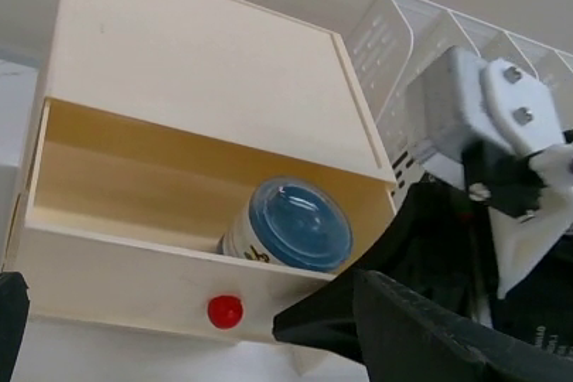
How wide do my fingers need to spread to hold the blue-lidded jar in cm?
6.4 cm
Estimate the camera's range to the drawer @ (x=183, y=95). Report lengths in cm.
32.8 cm
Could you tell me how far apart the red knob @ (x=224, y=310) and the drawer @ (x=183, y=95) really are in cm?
12.9 cm
